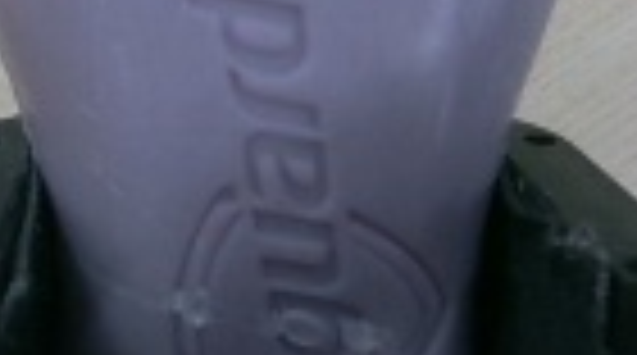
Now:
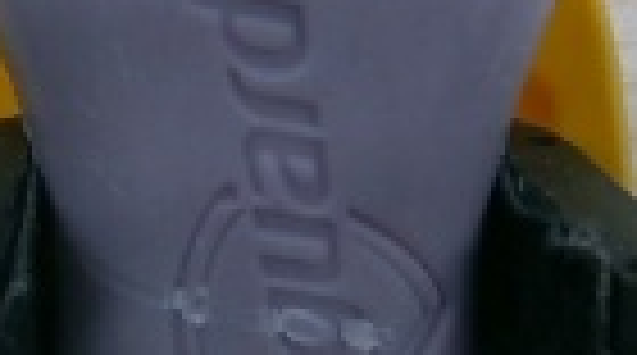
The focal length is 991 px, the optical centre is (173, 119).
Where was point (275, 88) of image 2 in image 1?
moved
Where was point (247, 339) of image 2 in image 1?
moved
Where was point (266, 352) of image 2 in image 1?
moved
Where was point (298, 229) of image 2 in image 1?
moved
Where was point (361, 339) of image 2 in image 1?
moved
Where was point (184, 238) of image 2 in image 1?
moved
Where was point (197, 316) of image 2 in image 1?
moved
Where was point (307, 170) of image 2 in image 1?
moved
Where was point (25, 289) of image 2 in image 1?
on the gripper
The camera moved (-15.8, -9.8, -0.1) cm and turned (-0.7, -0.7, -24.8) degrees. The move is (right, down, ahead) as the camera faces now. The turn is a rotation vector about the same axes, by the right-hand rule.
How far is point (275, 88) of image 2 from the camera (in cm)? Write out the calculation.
Match in image 1: it moved, so can't triangulate
Estimated depth ≈ 6.7 cm
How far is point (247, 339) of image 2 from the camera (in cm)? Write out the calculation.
Match in image 1: it moved, so can't triangulate
Estimated depth ≈ 7.1 cm
